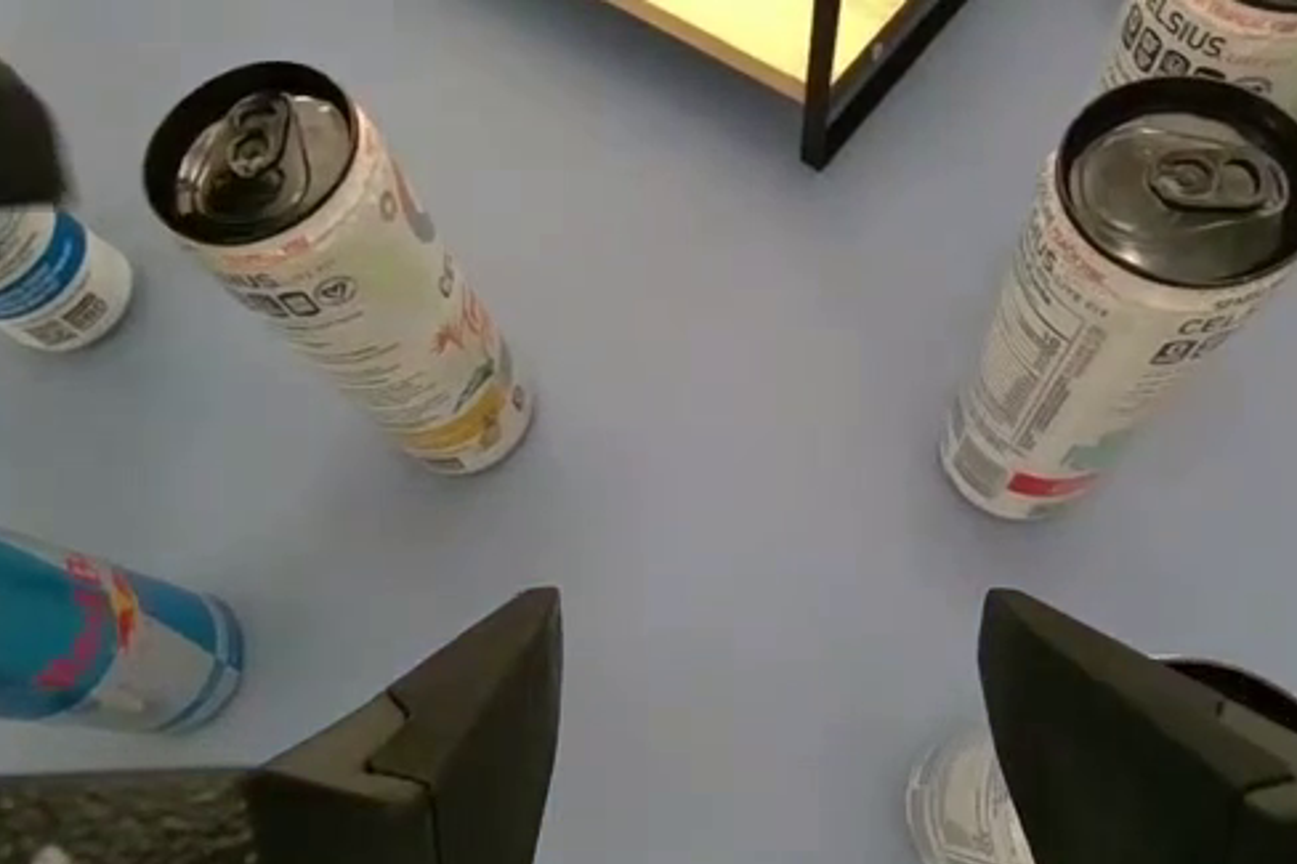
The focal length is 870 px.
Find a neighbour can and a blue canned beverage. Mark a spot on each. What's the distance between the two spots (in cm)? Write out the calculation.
Neighbour can: pixel (1266, 43), depth ≈ 20.2 cm
Blue canned beverage: pixel (3, 626), depth ≈ 21.8 cm
Difference in the image plane ≈ 34.0 cm
Depth difference = 21.8 − 20.2 = 1.6 cm
Distance = √(difference in the image plane² + depth difference²) = √(34.0² + 1.6²) = 34.0 cm
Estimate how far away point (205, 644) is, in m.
0.298
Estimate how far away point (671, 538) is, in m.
0.326
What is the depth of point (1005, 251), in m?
0.356
